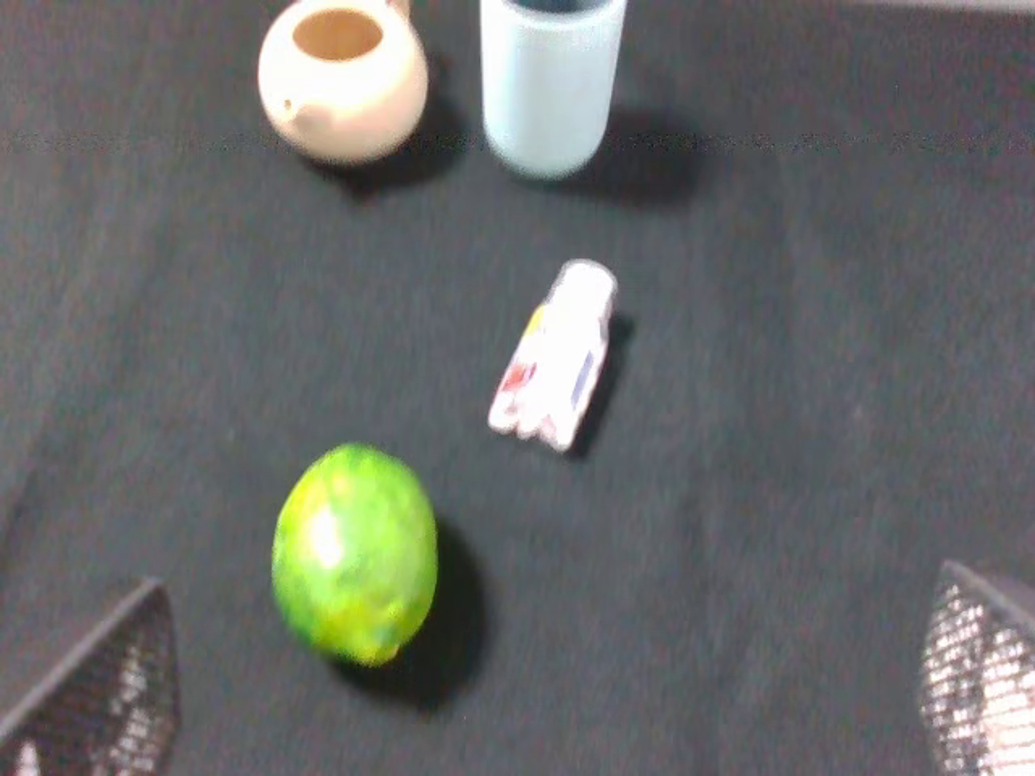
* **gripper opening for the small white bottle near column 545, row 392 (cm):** 3.8
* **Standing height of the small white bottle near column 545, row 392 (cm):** 3.3
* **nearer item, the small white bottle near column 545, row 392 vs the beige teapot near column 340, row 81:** small white bottle
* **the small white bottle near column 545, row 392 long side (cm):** 9.0
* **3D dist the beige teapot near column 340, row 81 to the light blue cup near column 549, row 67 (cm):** 10.5
